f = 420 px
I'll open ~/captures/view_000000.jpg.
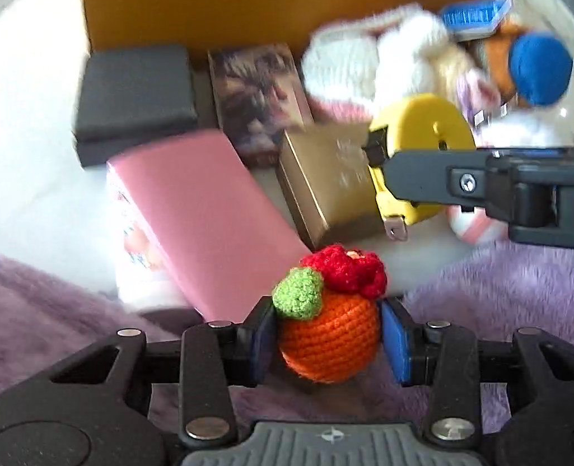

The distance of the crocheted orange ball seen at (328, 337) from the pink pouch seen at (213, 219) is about 8.9 centimeters.
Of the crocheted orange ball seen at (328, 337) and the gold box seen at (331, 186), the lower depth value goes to the crocheted orange ball.
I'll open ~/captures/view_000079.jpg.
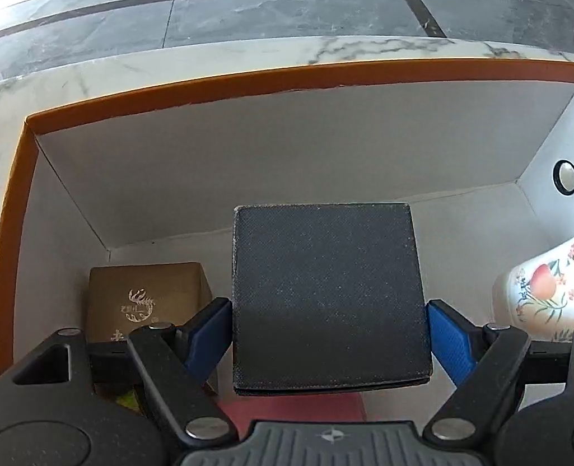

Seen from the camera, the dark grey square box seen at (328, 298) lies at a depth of 14.4 centimeters.
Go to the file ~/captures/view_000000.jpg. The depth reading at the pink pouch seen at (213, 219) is 19.4 centimeters.
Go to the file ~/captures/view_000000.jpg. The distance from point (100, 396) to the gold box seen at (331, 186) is 17.2 centimeters.
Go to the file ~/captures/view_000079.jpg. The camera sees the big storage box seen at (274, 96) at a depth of 17.5 centimeters.
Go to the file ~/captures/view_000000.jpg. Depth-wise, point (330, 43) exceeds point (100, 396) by 20.1 centimeters.
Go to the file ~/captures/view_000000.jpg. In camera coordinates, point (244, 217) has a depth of 19.8 centimeters.
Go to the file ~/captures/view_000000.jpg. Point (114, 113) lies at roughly 21.3 centimeters from the camera.
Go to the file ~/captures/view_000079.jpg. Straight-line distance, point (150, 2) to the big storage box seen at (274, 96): 126.3 centimeters.
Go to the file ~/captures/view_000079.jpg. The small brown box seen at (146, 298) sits 18.9 centimeters from the camera.
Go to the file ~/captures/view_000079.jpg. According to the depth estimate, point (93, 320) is 18.2 centimeters from the camera.
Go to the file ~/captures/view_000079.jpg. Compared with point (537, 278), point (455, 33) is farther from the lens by 91.0 centimeters.
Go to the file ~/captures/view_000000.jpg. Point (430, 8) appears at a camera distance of 26.9 centimeters.
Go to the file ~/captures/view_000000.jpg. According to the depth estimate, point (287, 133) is 23.4 centimeters from the camera.
